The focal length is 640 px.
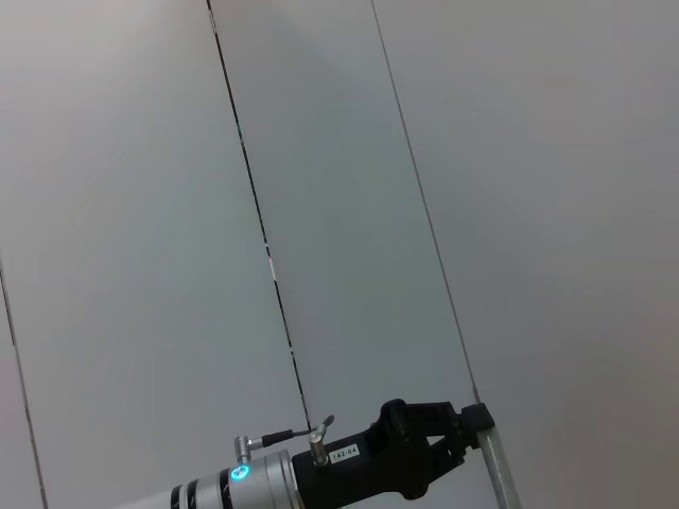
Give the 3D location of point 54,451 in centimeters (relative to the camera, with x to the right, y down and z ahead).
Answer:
(-38.8, 25.9, 86.2)

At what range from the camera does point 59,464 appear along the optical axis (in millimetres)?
861

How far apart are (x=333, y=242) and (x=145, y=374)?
335 mm

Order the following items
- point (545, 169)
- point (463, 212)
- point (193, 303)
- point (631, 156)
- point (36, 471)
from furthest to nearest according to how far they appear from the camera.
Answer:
point (193, 303) > point (36, 471) > point (463, 212) > point (545, 169) > point (631, 156)

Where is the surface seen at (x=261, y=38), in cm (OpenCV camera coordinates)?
(-13.7, -35.0, 103.8)

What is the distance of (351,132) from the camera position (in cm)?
87.8

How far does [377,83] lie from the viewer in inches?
32.44

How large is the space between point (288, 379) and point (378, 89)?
0.496 metres

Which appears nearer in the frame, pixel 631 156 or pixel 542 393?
pixel 631 156

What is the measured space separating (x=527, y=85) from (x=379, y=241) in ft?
0.965

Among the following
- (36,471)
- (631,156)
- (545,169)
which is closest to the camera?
(631,156)

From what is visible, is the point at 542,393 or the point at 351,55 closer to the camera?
the point at 542,393

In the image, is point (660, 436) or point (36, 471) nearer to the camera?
point (660, 436)

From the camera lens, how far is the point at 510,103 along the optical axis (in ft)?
2.163

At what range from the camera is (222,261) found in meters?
1.049

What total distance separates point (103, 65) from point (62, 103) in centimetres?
9.8

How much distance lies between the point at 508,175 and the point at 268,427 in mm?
578

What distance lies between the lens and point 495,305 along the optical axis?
70.5cm

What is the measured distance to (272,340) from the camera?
1.059 m

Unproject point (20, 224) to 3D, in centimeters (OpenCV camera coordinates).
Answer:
(-45.6, -4.5, 90.7)

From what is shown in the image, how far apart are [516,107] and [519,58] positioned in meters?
0.047

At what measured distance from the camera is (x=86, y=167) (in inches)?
38.30

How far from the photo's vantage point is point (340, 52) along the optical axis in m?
0.878
